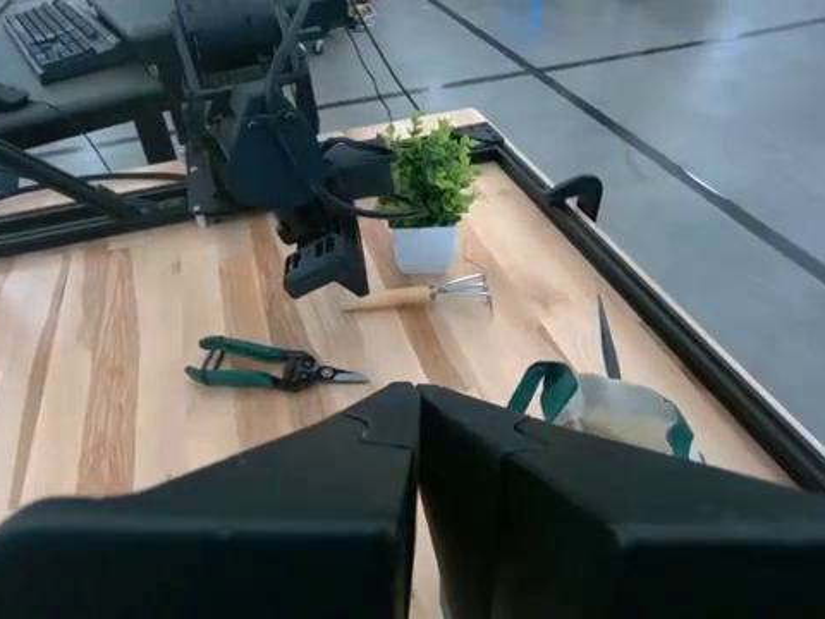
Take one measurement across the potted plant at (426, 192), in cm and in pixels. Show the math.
True span ≈ 15.4 cm
Edge pixels: (423, 275), (430, 130)
Span in pixels = sqrt((430 - 423)^2 + (275 - 130)^2) = 145 px
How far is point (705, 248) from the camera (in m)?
2.004
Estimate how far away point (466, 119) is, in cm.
87.9
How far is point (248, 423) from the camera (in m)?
0.489
